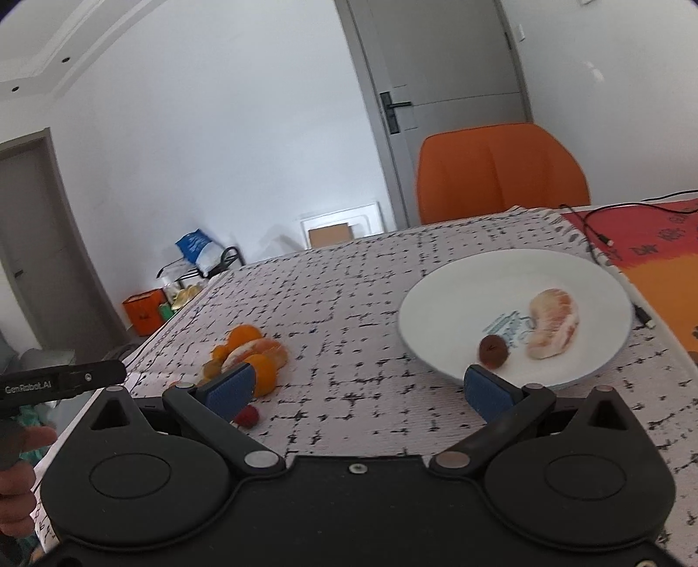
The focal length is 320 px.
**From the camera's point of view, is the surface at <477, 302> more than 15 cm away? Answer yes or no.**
yes

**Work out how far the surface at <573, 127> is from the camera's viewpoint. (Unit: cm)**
101.8

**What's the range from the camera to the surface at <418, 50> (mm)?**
1341

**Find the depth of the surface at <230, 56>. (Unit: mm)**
1437

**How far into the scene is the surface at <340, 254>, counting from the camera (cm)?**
55.7

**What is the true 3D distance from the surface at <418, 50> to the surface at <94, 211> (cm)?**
265.7

